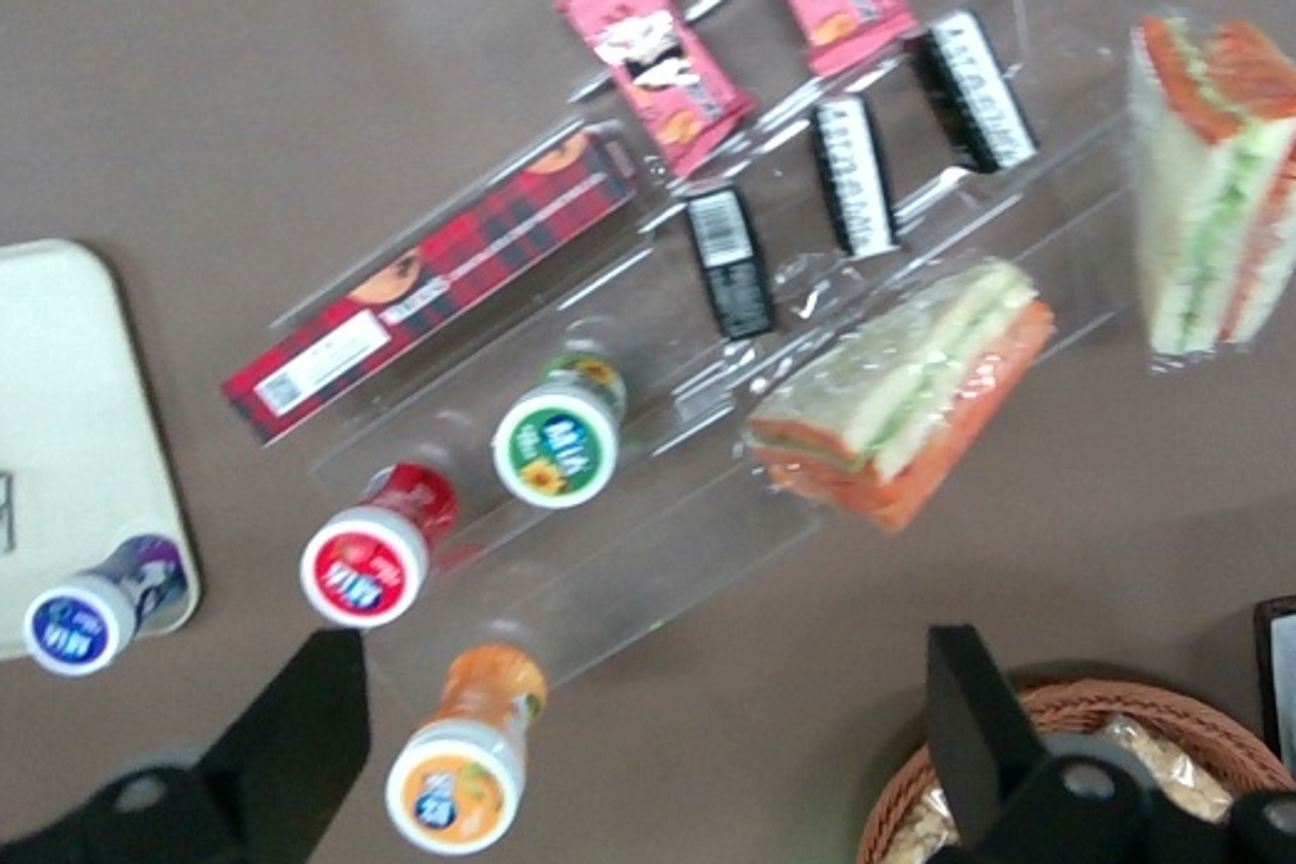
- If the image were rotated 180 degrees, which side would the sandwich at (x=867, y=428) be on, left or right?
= left
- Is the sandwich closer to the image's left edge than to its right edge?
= no
